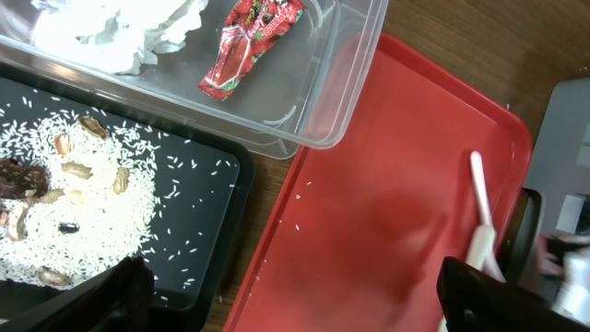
The red serving tray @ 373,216 lies ahead of the gripper tips, along the gripper axis, by 21.7 cm.
Measured sideways from the fingers, the position of the red wrapper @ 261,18 is 3.3 cm left.
Seen from the wrist camera, the white tissue @ 107,35 sits off the gripper axis vertically, at 6.2 cm up.
